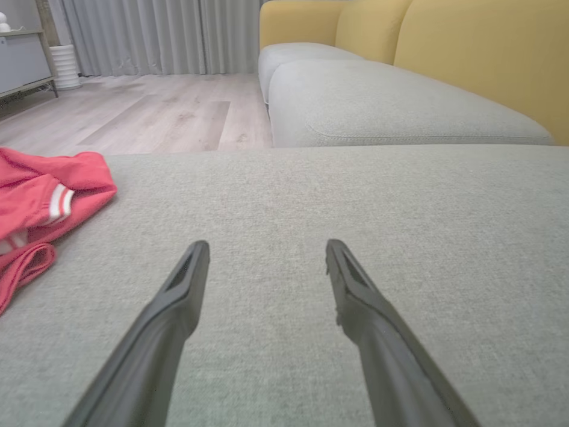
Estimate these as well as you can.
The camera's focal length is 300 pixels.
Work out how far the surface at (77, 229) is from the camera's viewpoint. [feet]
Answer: 0.8
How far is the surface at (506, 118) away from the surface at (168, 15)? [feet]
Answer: 11.4
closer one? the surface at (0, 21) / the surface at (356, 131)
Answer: surface at (356, 131)
